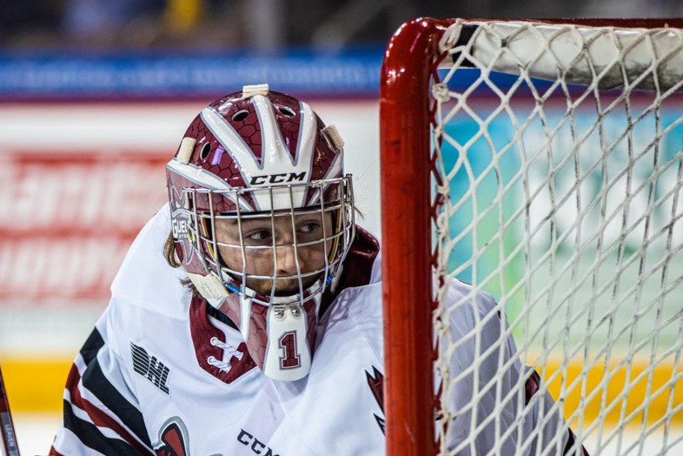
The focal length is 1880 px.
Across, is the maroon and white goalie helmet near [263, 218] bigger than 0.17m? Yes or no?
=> Yes.
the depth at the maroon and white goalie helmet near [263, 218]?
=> Approximately 2.2m.
